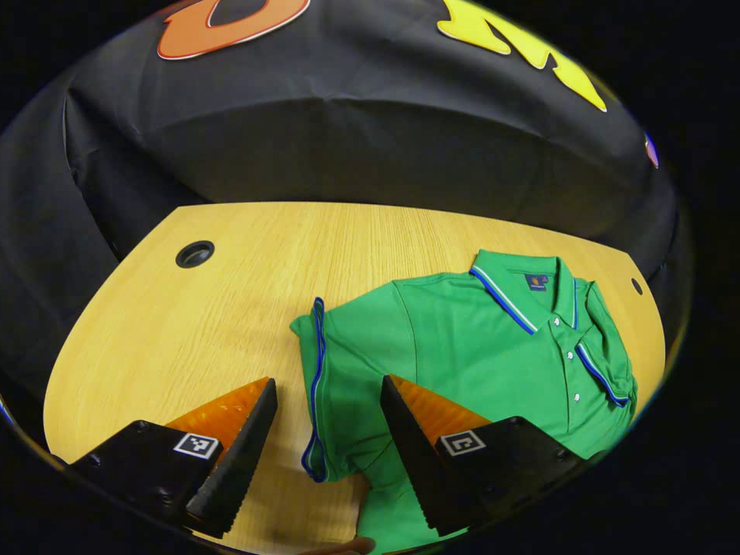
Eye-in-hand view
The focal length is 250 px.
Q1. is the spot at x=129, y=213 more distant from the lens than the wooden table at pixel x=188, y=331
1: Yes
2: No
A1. 1

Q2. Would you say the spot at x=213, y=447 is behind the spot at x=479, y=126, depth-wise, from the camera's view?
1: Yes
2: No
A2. 2

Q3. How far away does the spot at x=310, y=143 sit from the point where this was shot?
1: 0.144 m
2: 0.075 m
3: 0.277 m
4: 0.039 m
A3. 3

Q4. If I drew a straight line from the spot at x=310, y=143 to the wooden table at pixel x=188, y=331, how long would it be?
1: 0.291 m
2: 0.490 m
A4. 1

